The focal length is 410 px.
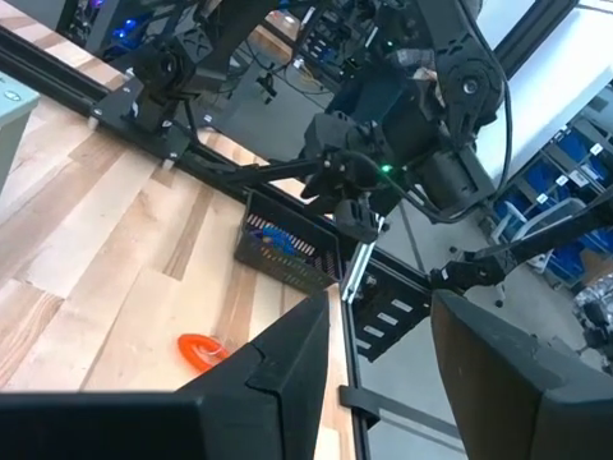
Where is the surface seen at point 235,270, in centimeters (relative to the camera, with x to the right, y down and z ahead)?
(-9.0, 5.2, 54.8)

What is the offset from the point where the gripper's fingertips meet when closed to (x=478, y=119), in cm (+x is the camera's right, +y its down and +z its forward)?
(15.0, -13.0, 28.8)

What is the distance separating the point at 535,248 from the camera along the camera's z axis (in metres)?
0.693

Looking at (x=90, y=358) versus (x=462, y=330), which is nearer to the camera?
(x=462, y=330)

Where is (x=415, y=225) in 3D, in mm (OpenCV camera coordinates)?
(979, -40, 3623)

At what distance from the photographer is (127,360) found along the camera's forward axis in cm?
37.6

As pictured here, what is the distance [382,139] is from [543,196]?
446.0 cm

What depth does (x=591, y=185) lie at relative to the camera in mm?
3940

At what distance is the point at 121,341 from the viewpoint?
386mm

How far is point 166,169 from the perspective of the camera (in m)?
0.625

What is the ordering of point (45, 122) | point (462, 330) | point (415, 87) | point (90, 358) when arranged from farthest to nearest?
point (45, 122) > point (415, 87) > point (90, 358) > point (462, 330)

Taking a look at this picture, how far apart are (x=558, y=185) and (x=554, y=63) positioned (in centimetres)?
127.9

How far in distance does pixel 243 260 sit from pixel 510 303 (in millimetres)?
3483

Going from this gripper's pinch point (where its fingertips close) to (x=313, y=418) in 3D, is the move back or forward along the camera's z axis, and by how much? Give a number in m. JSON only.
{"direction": "back", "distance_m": 0.027}

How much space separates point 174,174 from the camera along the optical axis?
2.060ft

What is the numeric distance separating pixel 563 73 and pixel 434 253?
2.063 meters

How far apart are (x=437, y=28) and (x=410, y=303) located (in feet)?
1.696

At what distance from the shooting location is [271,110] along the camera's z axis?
3.614m

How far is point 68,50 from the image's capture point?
0.704m

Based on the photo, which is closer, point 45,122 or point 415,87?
point 415,87

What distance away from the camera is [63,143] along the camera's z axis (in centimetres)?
53.8

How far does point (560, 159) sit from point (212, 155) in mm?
4579

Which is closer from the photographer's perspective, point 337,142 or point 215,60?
point 337,142

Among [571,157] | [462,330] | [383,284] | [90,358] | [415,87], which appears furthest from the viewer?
[571,157]

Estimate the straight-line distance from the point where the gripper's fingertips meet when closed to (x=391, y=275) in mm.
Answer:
664

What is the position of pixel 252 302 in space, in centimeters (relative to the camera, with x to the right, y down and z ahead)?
(-6.6, 9.0, 52.2)

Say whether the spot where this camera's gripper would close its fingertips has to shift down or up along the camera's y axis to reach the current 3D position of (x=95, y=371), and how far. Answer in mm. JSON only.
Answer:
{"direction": "down", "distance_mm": 96}
